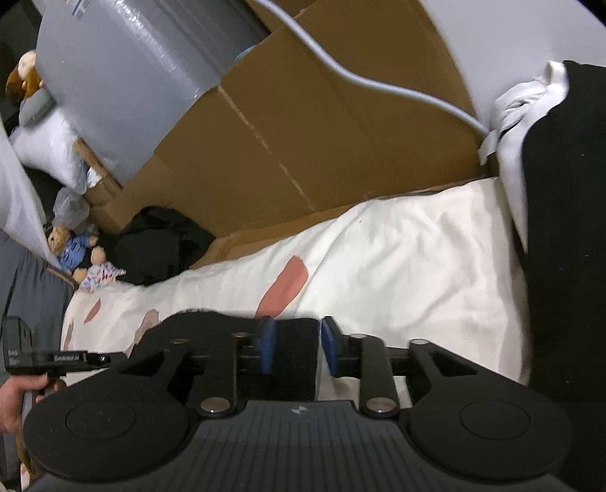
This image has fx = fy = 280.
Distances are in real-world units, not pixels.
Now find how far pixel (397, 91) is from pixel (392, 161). Looks like 0.082 m.
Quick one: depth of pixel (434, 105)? Around 0.191 m.
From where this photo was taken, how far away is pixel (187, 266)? Somewhere near 0.519 m.
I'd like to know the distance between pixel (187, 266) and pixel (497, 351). It comes to 0.515 m.
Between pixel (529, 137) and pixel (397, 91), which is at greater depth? Pixel (397, 91) is further.
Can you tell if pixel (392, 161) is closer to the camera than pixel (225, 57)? yes
